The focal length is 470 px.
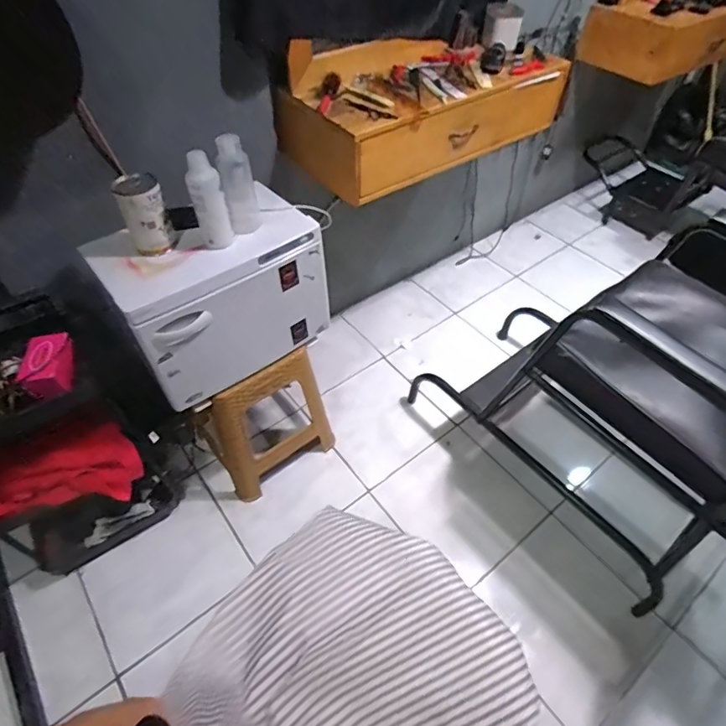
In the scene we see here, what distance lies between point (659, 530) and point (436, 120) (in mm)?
1251

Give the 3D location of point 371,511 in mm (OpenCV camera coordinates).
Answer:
(27, 458, 1440)

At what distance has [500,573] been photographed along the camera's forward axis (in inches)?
51.57

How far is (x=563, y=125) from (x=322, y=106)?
1.46 meters

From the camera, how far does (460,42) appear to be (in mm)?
1405

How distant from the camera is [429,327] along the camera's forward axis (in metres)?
1.94

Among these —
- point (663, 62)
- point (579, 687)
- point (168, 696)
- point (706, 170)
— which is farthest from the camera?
point (706, 170)

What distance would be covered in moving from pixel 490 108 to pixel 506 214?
99.4 cm

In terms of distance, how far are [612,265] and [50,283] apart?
2.16 metres

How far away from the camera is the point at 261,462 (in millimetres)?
1415

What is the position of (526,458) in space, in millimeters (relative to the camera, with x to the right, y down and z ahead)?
(569, 335, 1632)

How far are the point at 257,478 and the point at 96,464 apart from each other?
45.7 cm

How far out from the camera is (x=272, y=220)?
1.05 metres

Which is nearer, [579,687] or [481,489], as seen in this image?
[579,687]

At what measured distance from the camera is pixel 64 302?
1.03 m

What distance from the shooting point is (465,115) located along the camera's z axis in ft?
4.00

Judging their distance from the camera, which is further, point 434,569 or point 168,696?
point 434,569

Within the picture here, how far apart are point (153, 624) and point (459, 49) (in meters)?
1.84

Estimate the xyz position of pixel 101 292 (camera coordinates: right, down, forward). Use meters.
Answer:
(-0.592, -0.160, 1.057)

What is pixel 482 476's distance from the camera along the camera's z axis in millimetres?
1479

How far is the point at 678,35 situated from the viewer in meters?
1.64

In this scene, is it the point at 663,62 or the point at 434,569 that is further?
the point at 663,62

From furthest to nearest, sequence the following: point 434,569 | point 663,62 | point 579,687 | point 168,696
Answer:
point 663,62 > point 579,687 > point 434,569 > point 168,696
